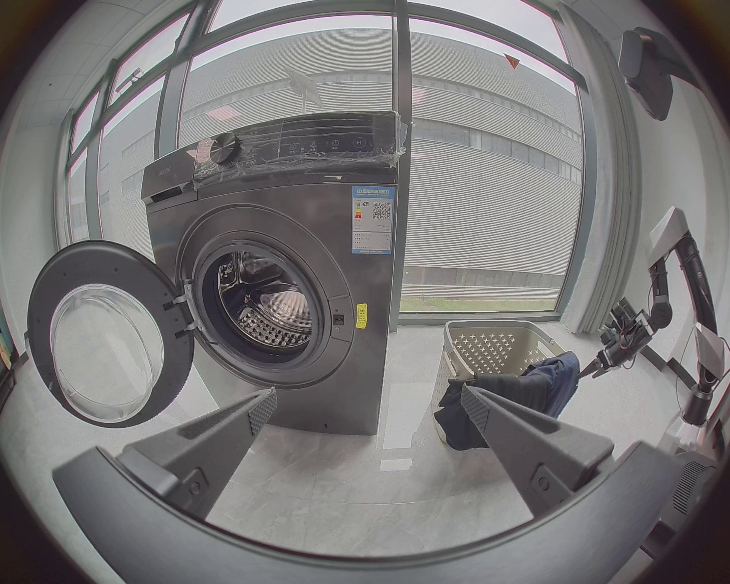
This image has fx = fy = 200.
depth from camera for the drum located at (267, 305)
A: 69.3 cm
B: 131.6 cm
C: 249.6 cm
A
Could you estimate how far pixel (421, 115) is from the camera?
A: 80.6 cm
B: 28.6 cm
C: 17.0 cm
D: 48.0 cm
A
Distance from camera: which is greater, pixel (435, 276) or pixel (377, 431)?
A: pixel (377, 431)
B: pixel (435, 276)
B
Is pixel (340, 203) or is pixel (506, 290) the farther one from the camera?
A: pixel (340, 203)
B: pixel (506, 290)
B
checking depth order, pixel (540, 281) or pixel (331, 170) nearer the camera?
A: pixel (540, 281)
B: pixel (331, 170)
B
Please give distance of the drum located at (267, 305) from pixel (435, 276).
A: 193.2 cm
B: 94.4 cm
B
